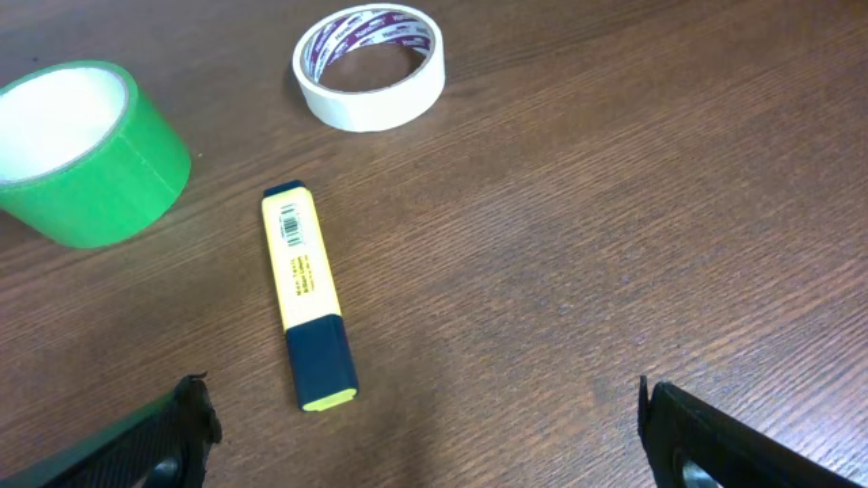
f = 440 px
The up/down move of the end effector in its own frame that lines it up with the pale tape roll at 372,25 is 8 centimeters up.
Only counting the approach direction, the green tape roll at 95,156 is forward of the fingertip plane by 12 centimeters.
In the photo, the pale tape roll at 372,25 is found to the left of the gripper.
In its own frame, the gripper should go toward the green tape roll at 95,156 by 15 centimeters to the left and 2 centimeters up.
Looking through the camera, the pale tape roll at 372,25 is about 29 centimeters away.
